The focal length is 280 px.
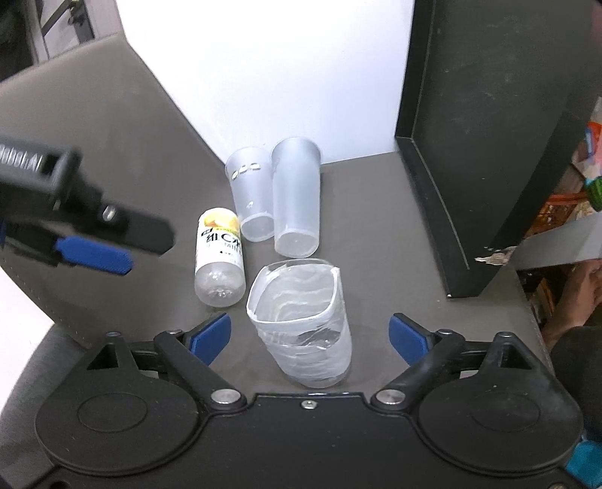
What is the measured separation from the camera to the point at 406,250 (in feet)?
1.061

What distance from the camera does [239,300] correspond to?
0.324m

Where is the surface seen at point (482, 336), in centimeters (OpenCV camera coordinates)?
(16.7, 8.3, 22.4)

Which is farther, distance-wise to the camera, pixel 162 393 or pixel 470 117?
pixel 470 117

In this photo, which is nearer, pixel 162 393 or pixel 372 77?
pixel 162 393

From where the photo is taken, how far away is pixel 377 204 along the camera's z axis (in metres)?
0.392

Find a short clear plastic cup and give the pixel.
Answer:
(301,327)

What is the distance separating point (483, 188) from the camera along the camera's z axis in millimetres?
248

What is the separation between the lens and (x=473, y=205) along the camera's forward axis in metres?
0.268

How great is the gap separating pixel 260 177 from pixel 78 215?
1.101ft

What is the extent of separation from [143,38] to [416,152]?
0.531 m

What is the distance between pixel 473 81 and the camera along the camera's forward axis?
239mm

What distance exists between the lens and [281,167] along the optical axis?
0.398 metres

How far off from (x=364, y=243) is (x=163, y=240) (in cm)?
26.5

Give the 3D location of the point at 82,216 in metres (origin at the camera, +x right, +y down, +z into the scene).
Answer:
(-0.096, -0.014, 0.090)

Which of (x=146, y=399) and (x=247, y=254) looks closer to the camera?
(x=146, y=399)

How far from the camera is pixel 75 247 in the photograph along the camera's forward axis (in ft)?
0.458

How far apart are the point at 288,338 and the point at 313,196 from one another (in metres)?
0.231
